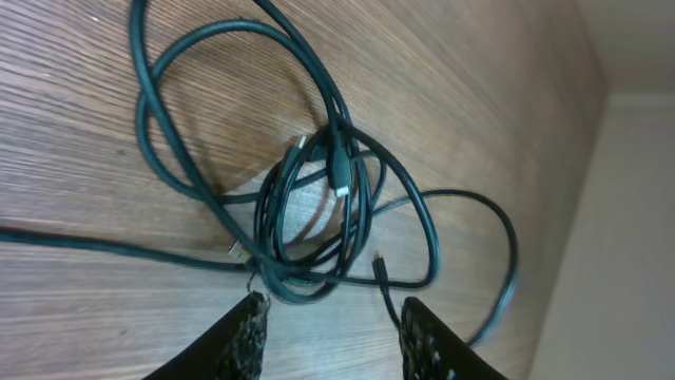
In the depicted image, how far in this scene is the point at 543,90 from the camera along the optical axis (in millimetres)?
505

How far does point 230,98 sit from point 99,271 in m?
0.116

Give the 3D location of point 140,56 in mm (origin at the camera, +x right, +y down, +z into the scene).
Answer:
(-96, -65, 165)

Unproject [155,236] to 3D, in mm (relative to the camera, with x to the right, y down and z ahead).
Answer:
(-102, 26, 189)

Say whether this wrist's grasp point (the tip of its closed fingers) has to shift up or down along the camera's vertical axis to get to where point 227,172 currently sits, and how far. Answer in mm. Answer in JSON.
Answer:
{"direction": "up", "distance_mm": 45}

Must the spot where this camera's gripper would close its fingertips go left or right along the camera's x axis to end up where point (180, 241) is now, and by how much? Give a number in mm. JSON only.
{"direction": "left", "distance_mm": 91}

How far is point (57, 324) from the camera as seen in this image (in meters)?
0.167

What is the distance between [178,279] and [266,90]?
12.7 cm

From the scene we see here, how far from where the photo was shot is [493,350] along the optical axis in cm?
57.5

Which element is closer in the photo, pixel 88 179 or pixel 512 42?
pixel 88 179

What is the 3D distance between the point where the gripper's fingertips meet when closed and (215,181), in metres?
0.138

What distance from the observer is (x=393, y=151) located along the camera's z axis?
30.9 centimetres

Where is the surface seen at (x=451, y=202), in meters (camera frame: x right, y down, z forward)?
(0.131, 0.013, 0.394)

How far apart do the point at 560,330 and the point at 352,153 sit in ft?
2.476

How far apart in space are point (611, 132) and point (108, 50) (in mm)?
914

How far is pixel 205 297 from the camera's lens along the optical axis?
0.216 metres

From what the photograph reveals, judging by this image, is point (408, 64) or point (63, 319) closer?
point (63, 319)

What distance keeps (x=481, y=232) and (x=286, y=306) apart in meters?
0.307

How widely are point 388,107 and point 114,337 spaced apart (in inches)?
9.83

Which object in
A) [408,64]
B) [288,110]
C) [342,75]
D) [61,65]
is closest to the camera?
[61,65]

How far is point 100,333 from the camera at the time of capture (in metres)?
0.180

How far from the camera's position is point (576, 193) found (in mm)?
727

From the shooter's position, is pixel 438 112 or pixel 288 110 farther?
pixel 438 112

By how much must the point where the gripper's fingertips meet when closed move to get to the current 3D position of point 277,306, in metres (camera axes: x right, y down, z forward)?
(-0.044, 0.053, 0.160)

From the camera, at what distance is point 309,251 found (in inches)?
10.47

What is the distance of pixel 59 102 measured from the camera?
0.499 ft

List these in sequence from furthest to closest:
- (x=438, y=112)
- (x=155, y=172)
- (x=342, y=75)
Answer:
(x=438, y=112)
(x=342, y=75)
(x=155, y=172)
